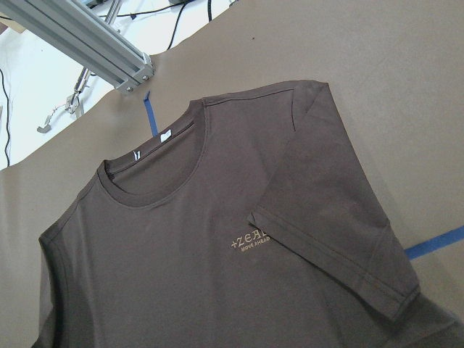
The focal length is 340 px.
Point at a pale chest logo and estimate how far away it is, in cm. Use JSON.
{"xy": [257, 237], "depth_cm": 36.8}
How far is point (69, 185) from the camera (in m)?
0.55
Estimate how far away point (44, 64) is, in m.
0.93
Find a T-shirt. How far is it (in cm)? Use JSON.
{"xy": [237, 231], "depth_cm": 38.1}
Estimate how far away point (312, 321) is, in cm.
31.7
